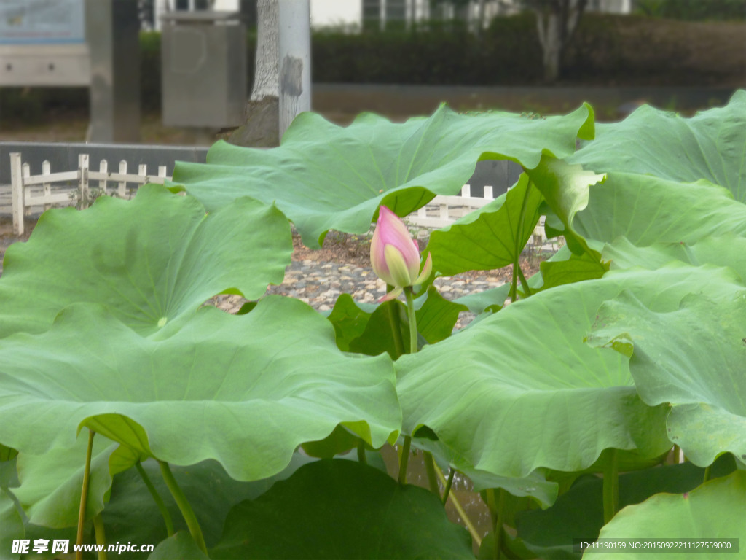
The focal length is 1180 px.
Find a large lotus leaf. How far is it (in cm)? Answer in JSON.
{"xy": [374, 164], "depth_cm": 172.1}
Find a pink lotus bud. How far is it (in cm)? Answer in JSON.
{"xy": [396, 254], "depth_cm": 152.0}
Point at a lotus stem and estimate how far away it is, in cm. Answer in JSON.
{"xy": [412, 350], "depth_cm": 152.7}
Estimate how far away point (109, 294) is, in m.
1.610
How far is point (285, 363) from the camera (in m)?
1.427
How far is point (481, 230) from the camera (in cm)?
163.8
